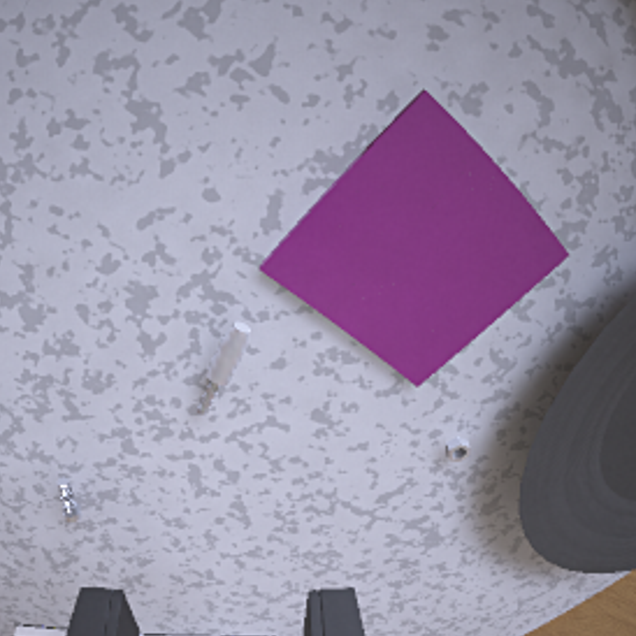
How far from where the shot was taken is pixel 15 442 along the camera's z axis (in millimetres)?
197

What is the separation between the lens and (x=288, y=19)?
5.17 inches

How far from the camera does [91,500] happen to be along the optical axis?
219 mm

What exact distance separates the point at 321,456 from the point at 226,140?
0.133 metres

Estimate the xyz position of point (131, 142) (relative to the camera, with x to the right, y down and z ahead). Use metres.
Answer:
(-0.053, -0.054, 0.144)

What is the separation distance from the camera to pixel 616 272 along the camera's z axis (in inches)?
7.05

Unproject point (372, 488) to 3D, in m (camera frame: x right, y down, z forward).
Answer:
(0.026, 0.077, 0.229)

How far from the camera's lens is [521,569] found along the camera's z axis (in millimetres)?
281

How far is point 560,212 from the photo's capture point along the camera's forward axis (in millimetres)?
166

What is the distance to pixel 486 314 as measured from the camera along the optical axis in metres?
0.182

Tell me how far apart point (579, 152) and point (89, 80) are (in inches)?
5.93

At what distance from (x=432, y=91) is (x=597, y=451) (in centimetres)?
17.8

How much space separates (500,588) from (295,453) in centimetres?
18.8

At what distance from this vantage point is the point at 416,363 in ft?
0.625

